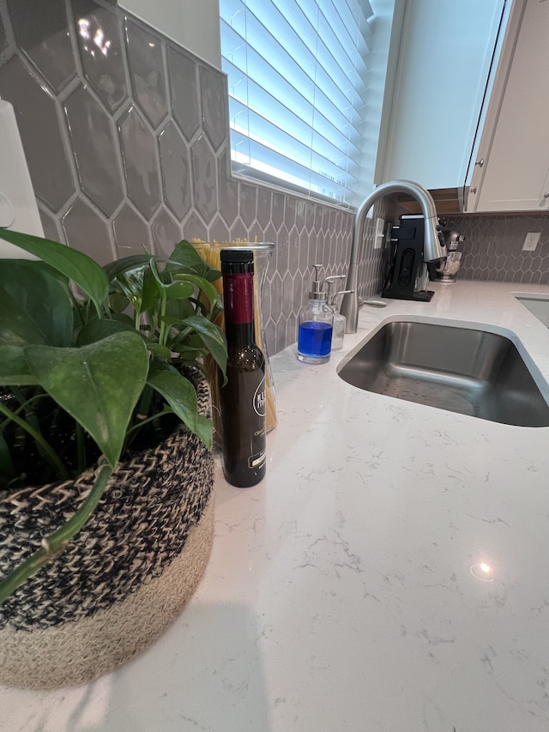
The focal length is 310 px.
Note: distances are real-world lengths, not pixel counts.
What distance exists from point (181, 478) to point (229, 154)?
56 centimetres

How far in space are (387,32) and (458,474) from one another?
174 cm

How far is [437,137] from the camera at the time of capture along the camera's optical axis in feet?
4.78

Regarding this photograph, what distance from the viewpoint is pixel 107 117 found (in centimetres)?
36

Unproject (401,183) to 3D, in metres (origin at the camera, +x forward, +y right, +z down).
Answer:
(0.82, 0.34, -0.49)

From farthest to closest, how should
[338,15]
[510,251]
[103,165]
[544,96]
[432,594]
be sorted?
1. [510,251]
2. [544,96]
3. [338,15]
4. [103,165]
5. [432,594]

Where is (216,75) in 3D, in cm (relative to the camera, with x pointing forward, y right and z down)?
(48, -9, -45)

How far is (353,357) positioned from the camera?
89cm

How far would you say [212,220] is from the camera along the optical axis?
1.77ft

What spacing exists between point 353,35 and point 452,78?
0.59m

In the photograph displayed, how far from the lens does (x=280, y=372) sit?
0.73 m

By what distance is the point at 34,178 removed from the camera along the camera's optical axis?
0.32m

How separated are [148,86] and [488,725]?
69 cm

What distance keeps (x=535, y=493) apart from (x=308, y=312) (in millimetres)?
579

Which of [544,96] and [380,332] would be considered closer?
[380,332]

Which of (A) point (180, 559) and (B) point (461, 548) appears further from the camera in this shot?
(B) point (461, 548)

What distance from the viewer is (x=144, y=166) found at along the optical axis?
0.41 metres

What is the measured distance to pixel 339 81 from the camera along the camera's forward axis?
3.54ft

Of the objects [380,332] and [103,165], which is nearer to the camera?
[103,165]

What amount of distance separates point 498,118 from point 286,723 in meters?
2.42

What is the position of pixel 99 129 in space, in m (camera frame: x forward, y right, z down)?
(0.35, -0.20, -0.27)

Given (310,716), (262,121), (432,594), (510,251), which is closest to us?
(310,716)

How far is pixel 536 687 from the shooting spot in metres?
0.22
